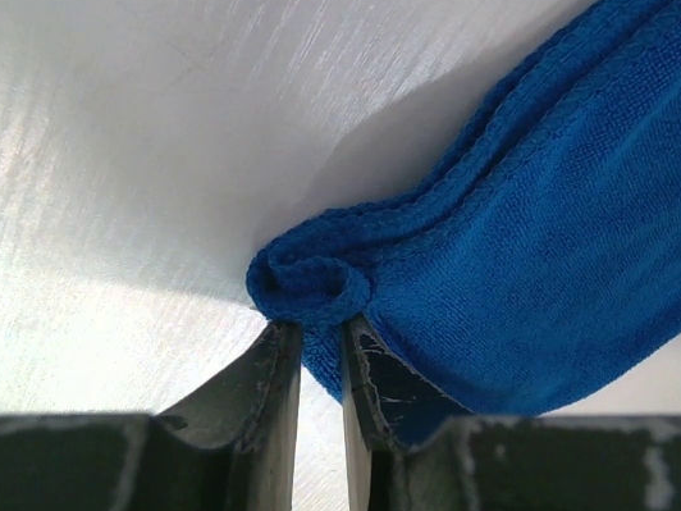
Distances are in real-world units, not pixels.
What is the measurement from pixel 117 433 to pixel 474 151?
0.115 metres

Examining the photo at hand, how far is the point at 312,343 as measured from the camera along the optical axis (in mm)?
141

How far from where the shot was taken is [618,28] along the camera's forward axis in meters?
0.128

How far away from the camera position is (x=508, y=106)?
0.129m

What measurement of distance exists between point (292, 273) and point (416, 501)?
0.293ft

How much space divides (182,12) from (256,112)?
0.95 inches

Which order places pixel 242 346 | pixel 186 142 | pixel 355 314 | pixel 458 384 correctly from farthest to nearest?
pixel 458 384
pixel 242 346
pixel 355 314
pixel 186 142

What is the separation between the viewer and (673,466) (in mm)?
33

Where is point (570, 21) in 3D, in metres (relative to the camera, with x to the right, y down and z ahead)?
(0.052, -0.053, 0.125)

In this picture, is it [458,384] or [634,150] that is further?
[458,384]

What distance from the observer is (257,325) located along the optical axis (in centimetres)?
15.4

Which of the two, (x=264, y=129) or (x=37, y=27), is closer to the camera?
(x=37, y=27)

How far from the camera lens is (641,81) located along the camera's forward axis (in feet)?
0.442

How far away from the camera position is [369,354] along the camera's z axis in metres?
0.105

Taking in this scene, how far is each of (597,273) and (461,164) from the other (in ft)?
0.270

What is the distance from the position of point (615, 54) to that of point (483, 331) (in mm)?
91

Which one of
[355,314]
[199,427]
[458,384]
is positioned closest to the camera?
[199,427]

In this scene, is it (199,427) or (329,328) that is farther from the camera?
(329,328)

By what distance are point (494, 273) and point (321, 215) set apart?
0.061 meters

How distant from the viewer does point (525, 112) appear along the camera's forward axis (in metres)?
0.131

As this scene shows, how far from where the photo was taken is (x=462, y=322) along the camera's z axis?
174mm

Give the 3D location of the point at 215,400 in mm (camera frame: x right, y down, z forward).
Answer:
(-19, 22, 83)

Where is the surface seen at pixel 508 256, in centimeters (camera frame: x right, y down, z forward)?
(4.9, 0.0, 16.2)
